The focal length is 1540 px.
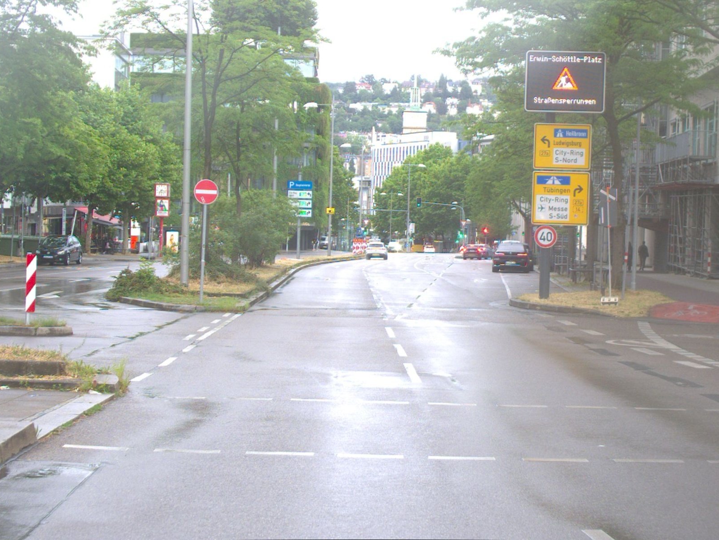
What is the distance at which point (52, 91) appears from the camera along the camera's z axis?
240ft

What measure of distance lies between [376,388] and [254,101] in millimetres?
40591

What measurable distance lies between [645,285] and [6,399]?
115ft

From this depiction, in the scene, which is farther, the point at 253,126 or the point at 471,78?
the point at 253,126

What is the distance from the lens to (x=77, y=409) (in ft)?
46.3

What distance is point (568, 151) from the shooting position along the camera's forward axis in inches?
1607

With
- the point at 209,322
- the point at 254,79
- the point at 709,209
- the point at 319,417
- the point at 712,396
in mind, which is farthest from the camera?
the point at 709,209

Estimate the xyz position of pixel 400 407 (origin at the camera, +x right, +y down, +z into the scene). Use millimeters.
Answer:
(404, 1356, 15307)

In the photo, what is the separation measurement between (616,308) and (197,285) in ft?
37.7

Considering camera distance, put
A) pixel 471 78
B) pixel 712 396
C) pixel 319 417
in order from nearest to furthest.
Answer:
1. pixel 319 417
2. pixel 712 396
3. pixel 471 78

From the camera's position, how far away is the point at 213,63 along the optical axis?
4926cm

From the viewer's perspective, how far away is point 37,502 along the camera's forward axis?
30.8ft

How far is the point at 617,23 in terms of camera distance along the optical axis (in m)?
42.0

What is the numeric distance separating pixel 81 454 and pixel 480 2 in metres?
35.0

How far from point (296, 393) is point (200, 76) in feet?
92.1

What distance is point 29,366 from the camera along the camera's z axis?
1611 centimetres

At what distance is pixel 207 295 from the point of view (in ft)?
133

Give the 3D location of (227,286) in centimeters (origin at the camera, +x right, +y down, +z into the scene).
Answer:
(-378, 47, 4419)

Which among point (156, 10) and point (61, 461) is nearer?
point (61, 461)

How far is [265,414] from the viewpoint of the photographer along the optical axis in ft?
47.5

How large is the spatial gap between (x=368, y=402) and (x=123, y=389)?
2.51m

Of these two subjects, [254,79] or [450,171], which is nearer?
[450,171]

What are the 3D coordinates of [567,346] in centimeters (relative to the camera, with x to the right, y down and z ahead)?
(354, 129, 2628)
